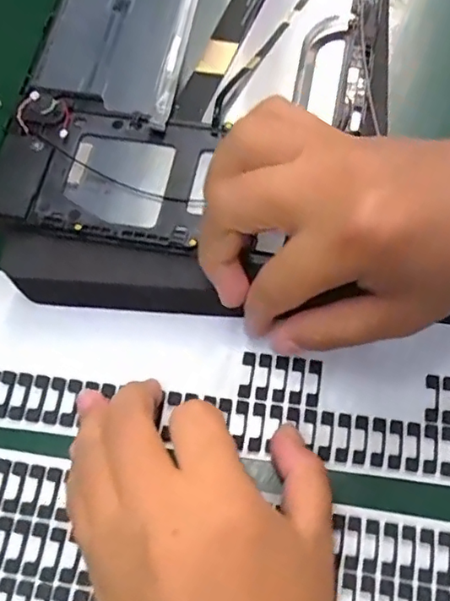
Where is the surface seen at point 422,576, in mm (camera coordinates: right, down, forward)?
(74, 103, 185)

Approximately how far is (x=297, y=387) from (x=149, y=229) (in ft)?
0.286

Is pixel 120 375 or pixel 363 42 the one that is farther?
pixel 363 42

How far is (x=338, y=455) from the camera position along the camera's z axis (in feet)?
0.680

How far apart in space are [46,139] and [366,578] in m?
0.220

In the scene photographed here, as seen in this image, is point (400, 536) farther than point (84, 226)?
No

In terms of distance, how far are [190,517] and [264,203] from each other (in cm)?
10.0

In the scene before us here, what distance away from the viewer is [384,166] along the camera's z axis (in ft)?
0.576

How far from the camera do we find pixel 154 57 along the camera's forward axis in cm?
26.8

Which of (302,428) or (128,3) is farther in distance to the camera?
(128,3)

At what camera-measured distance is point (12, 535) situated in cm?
20.6

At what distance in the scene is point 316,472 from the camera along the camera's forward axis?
0.186 m

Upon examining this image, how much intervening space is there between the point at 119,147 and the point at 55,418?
11.7 centimetres

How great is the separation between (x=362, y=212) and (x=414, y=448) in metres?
0.100

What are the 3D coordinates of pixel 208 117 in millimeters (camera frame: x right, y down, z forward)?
(-6, -76, 251)

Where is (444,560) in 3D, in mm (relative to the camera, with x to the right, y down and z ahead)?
(82, 97, 187)

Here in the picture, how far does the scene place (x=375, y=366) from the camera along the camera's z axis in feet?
0.731

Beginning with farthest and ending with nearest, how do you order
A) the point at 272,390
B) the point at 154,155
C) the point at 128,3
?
the point at 128,3 > the point at 154,155 > the point at 272,390

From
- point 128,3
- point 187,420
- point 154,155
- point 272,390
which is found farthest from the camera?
point 128,3

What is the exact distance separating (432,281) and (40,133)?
0.575ft

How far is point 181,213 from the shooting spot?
0.764 feet

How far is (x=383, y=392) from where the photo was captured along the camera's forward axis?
0.714ft

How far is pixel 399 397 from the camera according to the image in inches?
8.50
